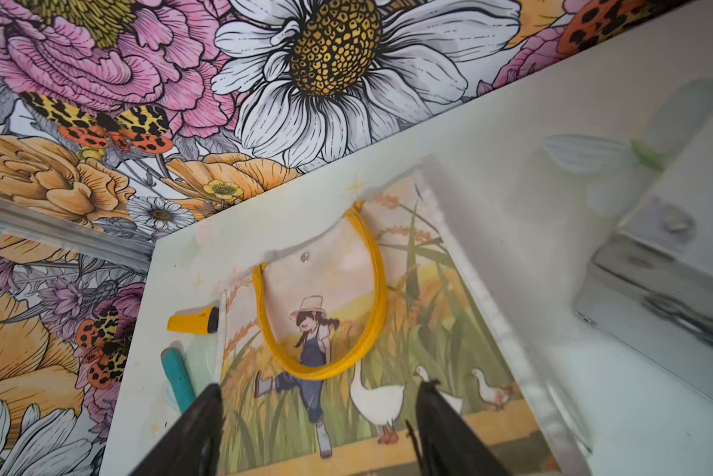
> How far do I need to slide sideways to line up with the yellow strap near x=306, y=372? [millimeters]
Left by 12 millimetres.
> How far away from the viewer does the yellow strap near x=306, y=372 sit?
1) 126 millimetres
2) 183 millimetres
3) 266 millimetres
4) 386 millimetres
3
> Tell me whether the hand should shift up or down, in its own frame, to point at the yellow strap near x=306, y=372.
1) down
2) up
1
